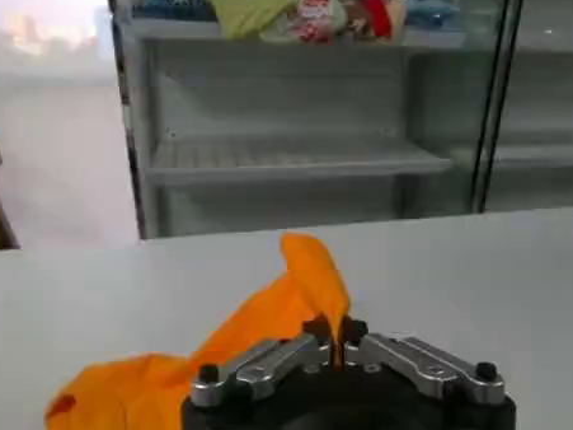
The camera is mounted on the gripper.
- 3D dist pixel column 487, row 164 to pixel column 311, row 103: 0.6 m
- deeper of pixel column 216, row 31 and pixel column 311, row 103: pixel column 311, row 103
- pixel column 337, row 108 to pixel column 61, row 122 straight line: 1.0 m
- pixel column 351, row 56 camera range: 1.5 m
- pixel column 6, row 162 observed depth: 1.6 m
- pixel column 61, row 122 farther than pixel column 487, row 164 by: 0.4 m
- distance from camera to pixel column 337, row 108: 1.5 m
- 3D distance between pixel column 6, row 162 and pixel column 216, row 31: 1.1 m
